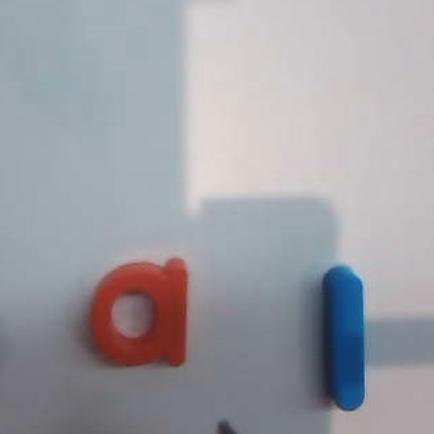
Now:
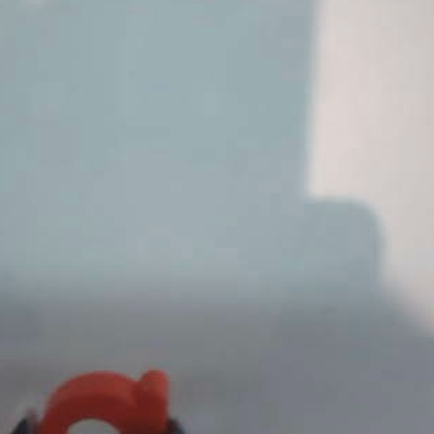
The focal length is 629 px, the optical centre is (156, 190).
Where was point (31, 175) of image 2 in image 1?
out of view
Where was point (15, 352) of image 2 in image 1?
out of view
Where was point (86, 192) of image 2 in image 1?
out of view
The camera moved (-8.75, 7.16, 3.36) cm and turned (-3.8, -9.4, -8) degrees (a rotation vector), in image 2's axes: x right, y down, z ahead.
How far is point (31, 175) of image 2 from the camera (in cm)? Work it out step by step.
In image 1: out of view, so can't triangulate
Depth by eye ≈ 13.6 cm
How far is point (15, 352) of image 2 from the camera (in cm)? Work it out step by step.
In image 1: out of view, so can't triangulate
Depth by eye ≈ 14.6 cm
